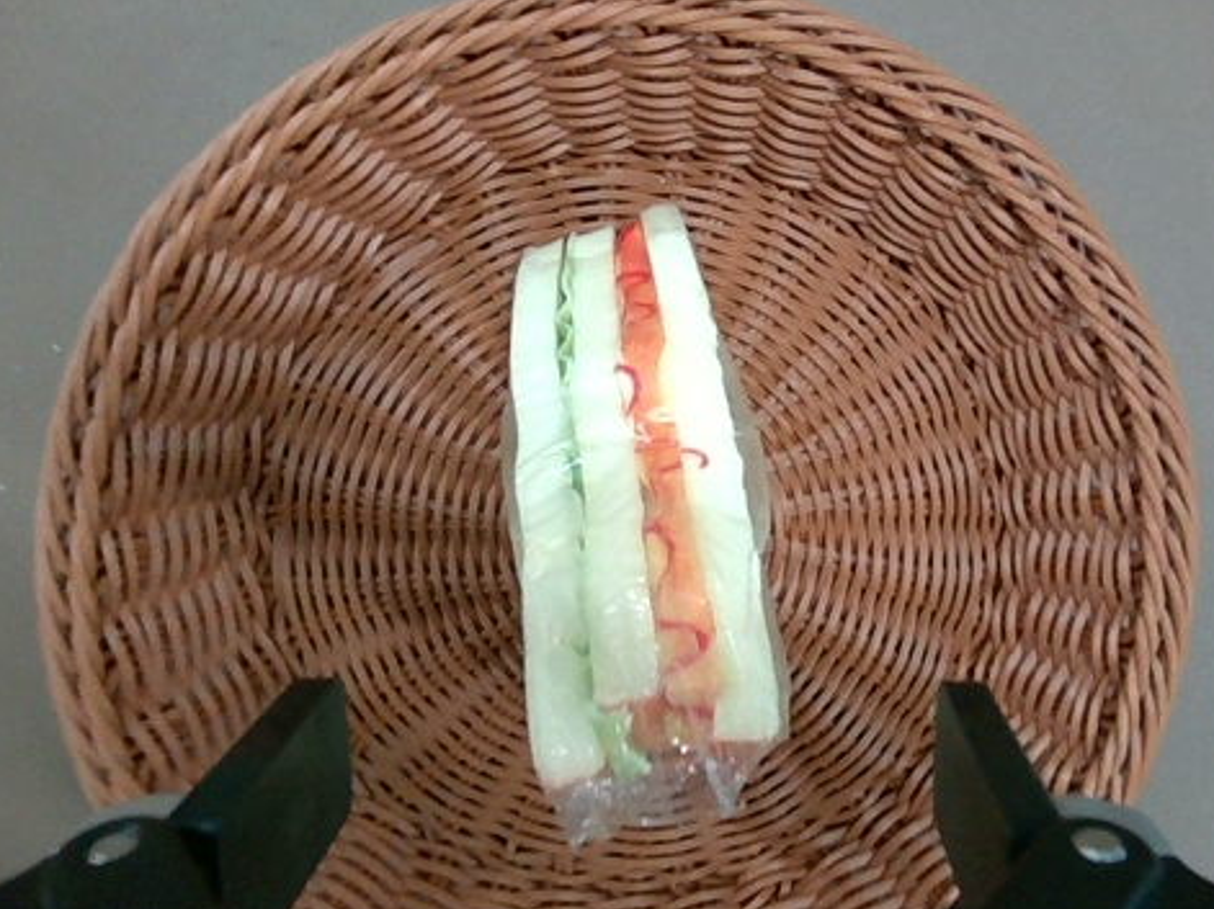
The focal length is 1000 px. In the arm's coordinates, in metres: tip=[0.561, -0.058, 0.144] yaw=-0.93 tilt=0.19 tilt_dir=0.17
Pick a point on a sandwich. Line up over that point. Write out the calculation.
Sandwich: pixel (643, 524)
Spot straight below the gripper: (647, 668)
Error right in the image ≈ 0.000 m
Error up in the image ≈ 0.024 m
Image right, in the arm's axes = (cos(yaw), sin(yaw)) = (cos(-0.93), sin(-0.93)) = (0.598, -0.802)
Image up, in the arm's axes = (-sin(yaw), cos(yaw)) = (0.802, 0.598)
Move = error right × image right + error up × image up = 0.000 × (0.598, -0.802) + 0.024 × (0.802, 0.598) = (0.019, 0.014) m
Target = tip + move = (0.561, -0.058) + (0.019, 0.014) = (0.580, -0.044) m
Length of the move = √(0.019² + 0.014²) = 0.024 m
Lined up before the move (within 0.02 m)? 0.024 ≥ 0.02, so no
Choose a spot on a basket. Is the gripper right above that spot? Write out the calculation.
Basket: pixel (230, 418)
Spot straight below the gripper: (647, 668)
Error right in the image ≈ -0.112 m
Error up in the image ≈ 0.044 m
Image right, in the arm's axes = (cos(yaw), sin(yaw)) = (cos(-0.93), sin(-0.93)) = (0.598, -0.802)
Image up, in the arm's axes = (-sin(yaw), cos(yaw)) = (0.802, 0.598)
Move = error right × image right + error up × image up = -0.112 × (0.598, -0.802) + 0.044 × (0.802, 0.598) = (-0.032, 0.116) m
Target = tip + move = (0.561, -0.058) + (-0.032, 0.116) = (0.529, 0.058) m
Length of the move = √((-0.032)² + 0.116²) = 0.120 m
Lined up (within 0.02 m)? 0.120 ≥ 0.02, so no
